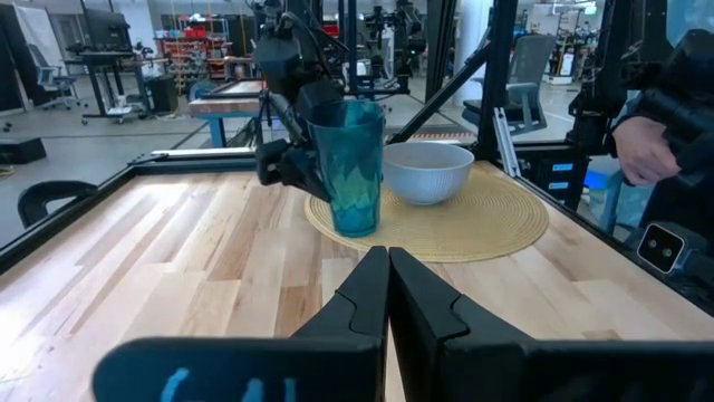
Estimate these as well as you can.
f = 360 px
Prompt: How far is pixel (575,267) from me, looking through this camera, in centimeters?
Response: 41.6

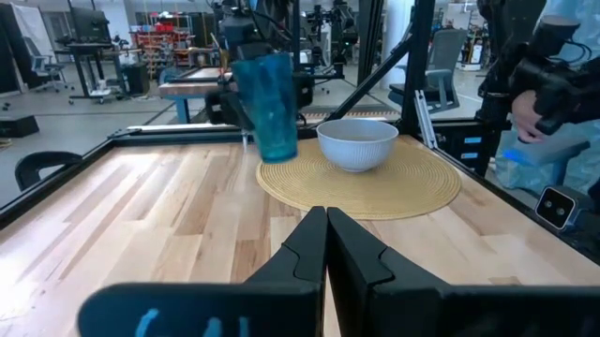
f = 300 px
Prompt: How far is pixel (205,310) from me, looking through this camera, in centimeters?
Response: 3.5

